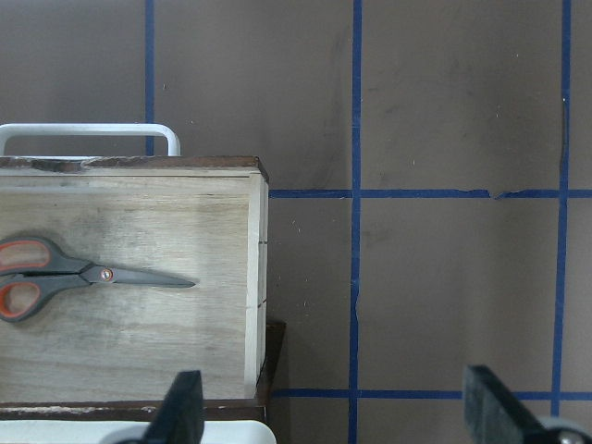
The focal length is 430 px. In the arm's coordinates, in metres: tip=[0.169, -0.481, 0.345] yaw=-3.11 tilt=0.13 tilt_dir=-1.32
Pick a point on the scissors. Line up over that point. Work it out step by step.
Scissors: at (43, 272)
Spot straight below the gripper: (319, 277)
Gap right in the picture ≈ -0.253 m
Gap up in the picture ≈ 0.023 m
Picture right, in the arm's axes = (cos(yaw), sin(yaw)) = (cos(-3.11), sin(-3.11)) = (-1.000, -0.032)
Picture up, in the arm's axes = (-sin(yaw), cos(yaw)) = (0.032, -1.000)
Move = gap right × picture right + gap up × picture up = -0.253 × (-1.000, -0.032) + 0.023 × (0.032, -1.000) = (0.254, -0.015) m
Target = tip + move = (0.169, -0.481) + (0.254, -0.015) = (0.423, -0.496) m
Length of the move = √(0.254² + (-0.015)²) = 0.254 m
Lined up before the move (within 0.02 m)? 0.254 ≥ 0.02, so no
